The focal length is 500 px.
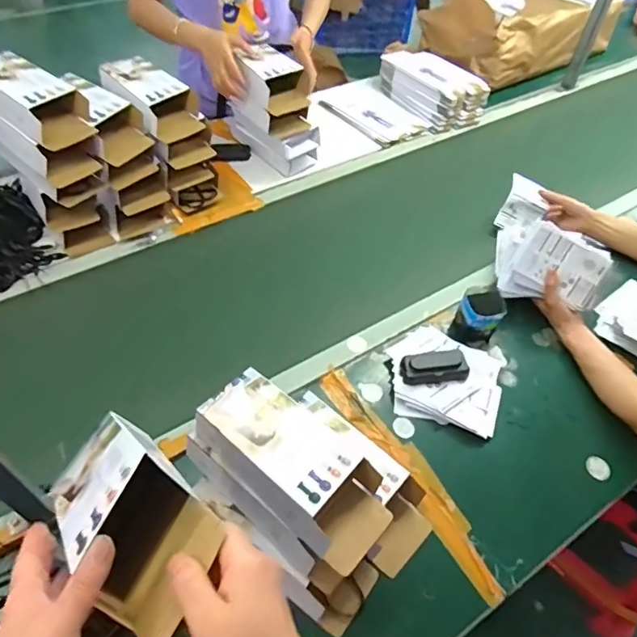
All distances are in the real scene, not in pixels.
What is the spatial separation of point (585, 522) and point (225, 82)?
1086 mm

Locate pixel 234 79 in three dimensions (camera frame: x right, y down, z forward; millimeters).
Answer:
(-188, -533, 1115)

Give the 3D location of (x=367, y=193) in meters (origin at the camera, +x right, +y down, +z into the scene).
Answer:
(0.111, -0.285, 1.145)

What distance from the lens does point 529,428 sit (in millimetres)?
803

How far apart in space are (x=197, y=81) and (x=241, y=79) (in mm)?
275

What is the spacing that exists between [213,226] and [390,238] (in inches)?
15.10

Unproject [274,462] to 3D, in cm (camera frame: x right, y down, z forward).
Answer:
(-5.2, 17.0, 58.1)

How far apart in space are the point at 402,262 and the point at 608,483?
1.760 feet

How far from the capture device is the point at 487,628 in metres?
1.311

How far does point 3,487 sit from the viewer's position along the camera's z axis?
496mm

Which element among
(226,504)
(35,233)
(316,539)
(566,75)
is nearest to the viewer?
(316,539)

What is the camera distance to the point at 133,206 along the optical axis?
3.268ft

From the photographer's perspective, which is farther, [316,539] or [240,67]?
[240,67]

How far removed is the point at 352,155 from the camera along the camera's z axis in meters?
1.228

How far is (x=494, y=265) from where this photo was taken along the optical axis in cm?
101.1

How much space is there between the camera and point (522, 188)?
1082 mm

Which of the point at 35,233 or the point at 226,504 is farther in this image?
the point at 35,233

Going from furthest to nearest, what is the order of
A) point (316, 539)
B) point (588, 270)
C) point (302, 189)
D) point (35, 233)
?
point (302, 189), point (35, 233), point (588, 270), point (316, 539)

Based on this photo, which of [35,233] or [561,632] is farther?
[561,632]

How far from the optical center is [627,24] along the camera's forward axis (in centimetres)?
202.9

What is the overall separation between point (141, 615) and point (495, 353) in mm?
717

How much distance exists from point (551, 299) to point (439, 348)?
8.93 inches

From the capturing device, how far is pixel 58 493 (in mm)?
464
